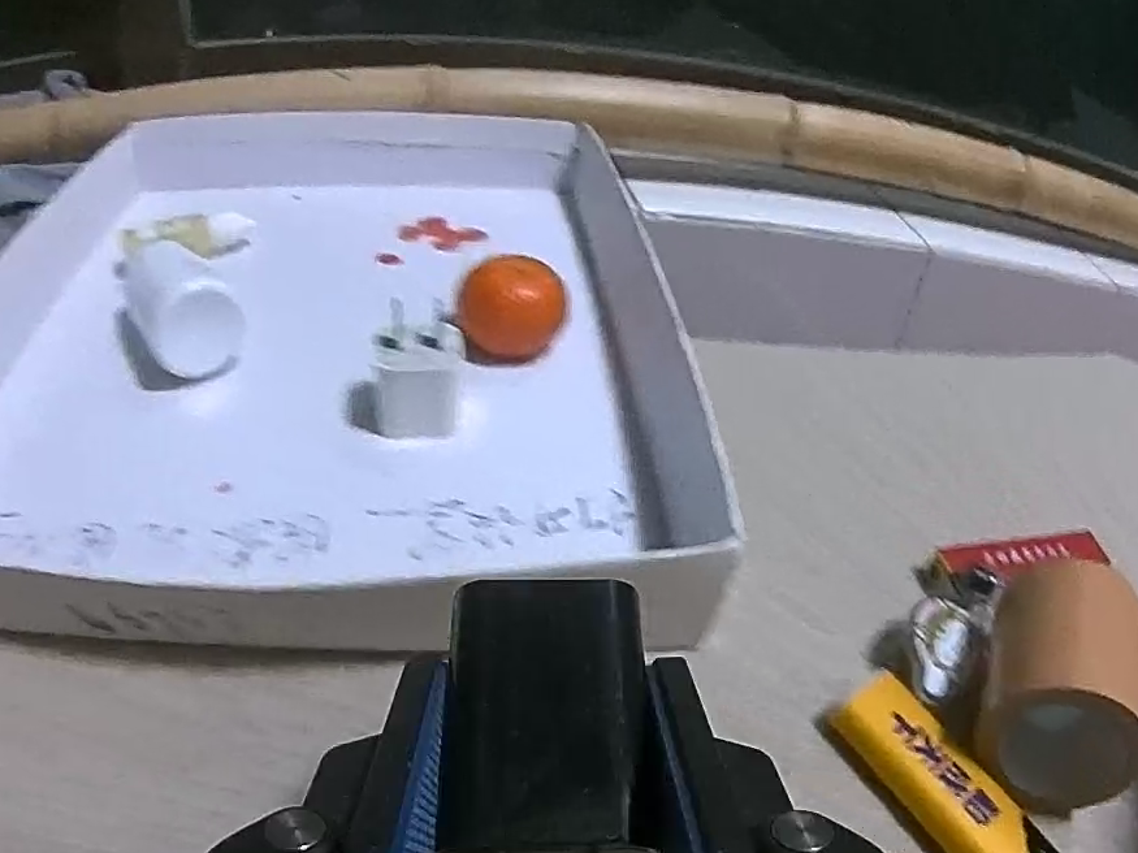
Exceeds 2 centimetres in width: the orange fruit at [511, 301]? Reply YES or NO. YES
Say the depth of the white tray at [34, 483]. I need it in centimeters. 22.6 centimetres
The black charger at [548, 711] from the white tray at [34, 483], distance, in centimeters? 20.7 centimetres
How much distance separates the camera from the orange fruit at [511, 301], in centimeters? 27.7 centimetres
